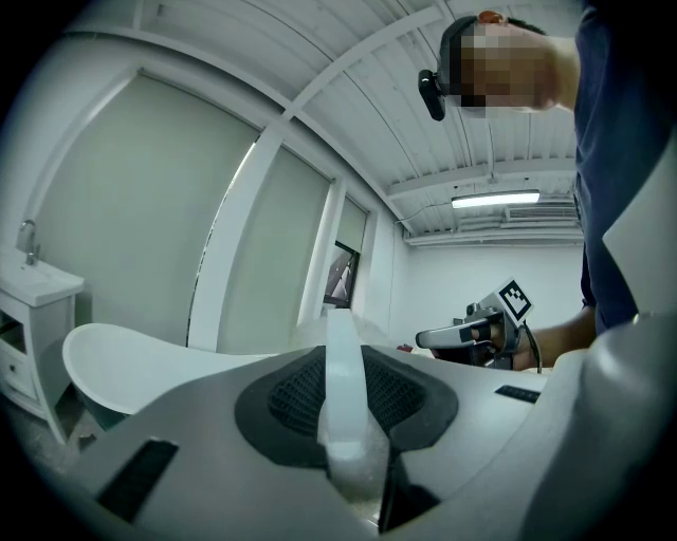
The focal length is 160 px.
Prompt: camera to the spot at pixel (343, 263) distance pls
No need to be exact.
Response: approx. 234 centimeters

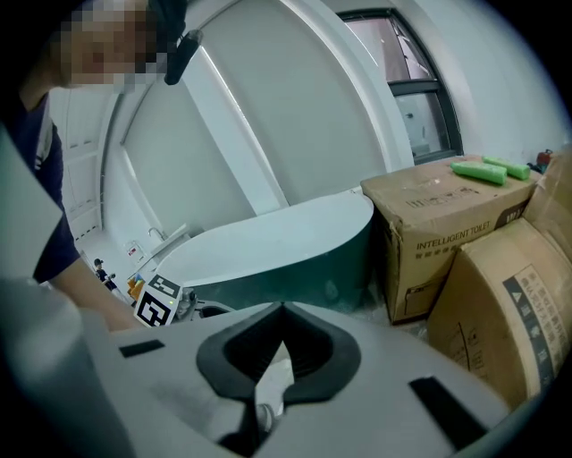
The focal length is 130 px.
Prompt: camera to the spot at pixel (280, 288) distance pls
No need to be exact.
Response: approx. 37 centimeters

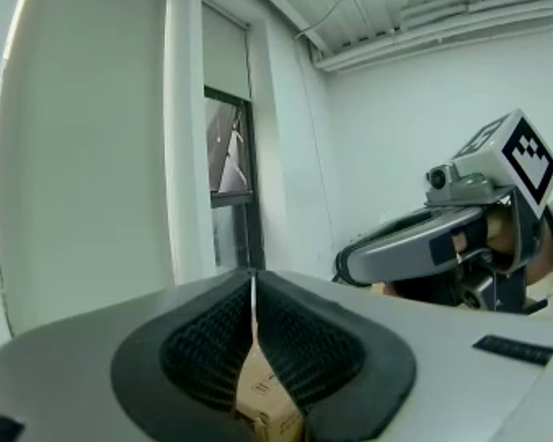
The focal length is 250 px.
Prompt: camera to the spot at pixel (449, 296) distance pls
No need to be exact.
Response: approx. 20 centimeters

